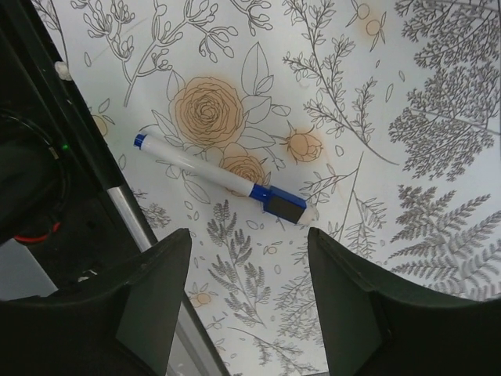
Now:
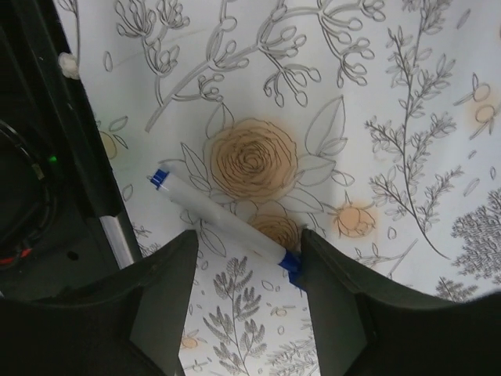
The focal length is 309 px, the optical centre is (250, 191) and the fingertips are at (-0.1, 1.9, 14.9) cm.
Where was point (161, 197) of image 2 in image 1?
[148, 160]
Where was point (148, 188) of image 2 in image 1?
[136, 154]
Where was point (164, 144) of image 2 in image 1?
[140, 114]
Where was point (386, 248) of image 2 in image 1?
[340, 166]
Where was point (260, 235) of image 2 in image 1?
[231, 175]
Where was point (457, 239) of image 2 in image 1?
[397, 143]
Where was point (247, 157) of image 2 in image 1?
[203, 109]
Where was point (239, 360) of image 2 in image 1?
[251, 309]
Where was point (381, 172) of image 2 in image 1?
[310, 97]
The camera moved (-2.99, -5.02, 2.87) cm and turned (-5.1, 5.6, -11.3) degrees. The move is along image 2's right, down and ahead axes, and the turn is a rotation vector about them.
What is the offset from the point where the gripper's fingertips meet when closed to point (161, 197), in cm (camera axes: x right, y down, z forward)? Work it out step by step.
In image 1: (148, 160)
Lens distortion: small
With the camera's turn undone = (148, 160) rotated by (5.1, -5.6, 11.3) degrees = (123, 107)
Disparity in y = 107 - 197 = -90 px
Pixels from centre = 107 - 191 = -84 px
Depth = (focal length × move down - pixels from centre × move ahead) / disparity = (309 × (-5.02) - (-84) × 2.87) / (-90) = (-1551.18 - (-241.08)) / (-90) = -1310.1 / (-90) = 14.6 cm
Right of the camera = (x - centre x) × depth / focal length = (161 - 250) × 14.6 / 309 = -4.2 cm
Down from the camera = (y - centre y) × depth / focal length = (197 - 191) × 14.6 / 309 = 0.3 cm
From the fingertips = (right, down, depth) - fingertips = (-4.2, 0.3, 14.6) - (-0.1, 1.9, 14.9) = (-4.1, -1.6, -0.3) cm
Between the fingers? maybe
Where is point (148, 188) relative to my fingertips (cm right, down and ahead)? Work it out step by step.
In image 1: (136, 154)
Lens distortion: small
With the camera's turn undone = (136, 154) rotated by (5.1, -5.6, 11.3) degrees = (111, 98)
Disparity in y = 98 - 188 = -90 px
Pixels from centre = 98 - 191 = -93 px
Depth = (focal length × move down - pixels from centre × move ahead) / disparity = (309 × (-5.02) - (-93) × 2.87) / (-90) = (-1551.18 - (-266.91)) / (-90) = -1284.27 / (-90) = 14.3 cm
Right of the camera = (x - centre x) × depth / focal length = (148 - 250) × 14.3 / 309 = -4.7 cm
Down from the camera = (y - centre y) × depth / focal length = (188 - 191) × 14.3 / 309 = -0.1 cm
From the fingertips = (right, down, depth) - fingertips = (-4.7, -0.1, 14.3) - (-0.1, 1.9, 14.9) = (-4.6, -2.0, -0.6) cm
Between the fingers? no
